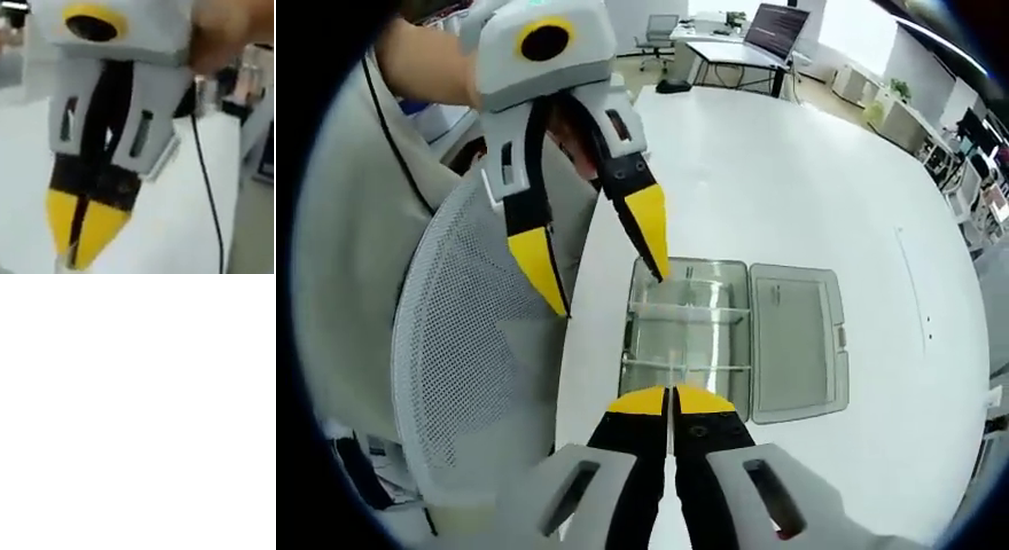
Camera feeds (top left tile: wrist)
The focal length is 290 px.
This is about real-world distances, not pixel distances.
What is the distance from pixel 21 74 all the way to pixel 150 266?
1462mm

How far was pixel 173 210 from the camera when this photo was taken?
1.689ft

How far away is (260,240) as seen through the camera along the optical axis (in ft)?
6.79

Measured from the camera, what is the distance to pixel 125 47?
143mm

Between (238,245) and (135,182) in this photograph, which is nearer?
(135,182)

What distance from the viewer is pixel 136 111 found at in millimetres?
160

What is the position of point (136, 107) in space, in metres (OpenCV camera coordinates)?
(0.000, -0.016, 0.161)

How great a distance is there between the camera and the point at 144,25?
0.12 meters

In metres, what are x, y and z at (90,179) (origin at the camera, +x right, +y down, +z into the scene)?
(-0.026, 0.024, 0.165)

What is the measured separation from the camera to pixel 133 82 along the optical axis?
0.562 feet

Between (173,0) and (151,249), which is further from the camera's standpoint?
(151,249)

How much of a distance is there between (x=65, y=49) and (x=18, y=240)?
29.2 cm

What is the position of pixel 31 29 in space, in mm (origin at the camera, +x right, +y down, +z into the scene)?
(-405, -454, 1094)

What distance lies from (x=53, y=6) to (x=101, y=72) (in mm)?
61

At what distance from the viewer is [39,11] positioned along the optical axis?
0.395 feet

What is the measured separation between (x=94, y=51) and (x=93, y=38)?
2.8cm

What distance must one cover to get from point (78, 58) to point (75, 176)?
0.07m

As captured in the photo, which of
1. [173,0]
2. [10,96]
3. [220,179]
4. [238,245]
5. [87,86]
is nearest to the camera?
[173,0]

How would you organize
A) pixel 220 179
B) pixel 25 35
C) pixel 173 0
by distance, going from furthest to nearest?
pixel 25 35 > pixel 220 179 > pixel 173 0

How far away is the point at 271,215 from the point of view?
2.52 meters

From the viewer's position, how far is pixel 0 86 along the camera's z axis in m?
1.46
